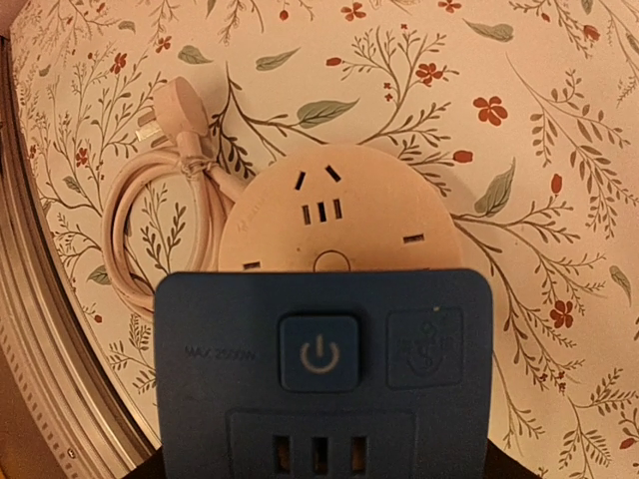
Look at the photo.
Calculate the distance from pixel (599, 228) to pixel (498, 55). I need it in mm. 101 millimetres
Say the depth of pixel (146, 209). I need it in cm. 19.0 centimetres
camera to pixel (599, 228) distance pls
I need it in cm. 12.9 centimetres
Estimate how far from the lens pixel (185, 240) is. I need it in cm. 18.1 centimetres
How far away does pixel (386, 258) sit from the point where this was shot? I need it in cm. 12.4 centimetres
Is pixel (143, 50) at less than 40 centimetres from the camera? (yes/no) yes
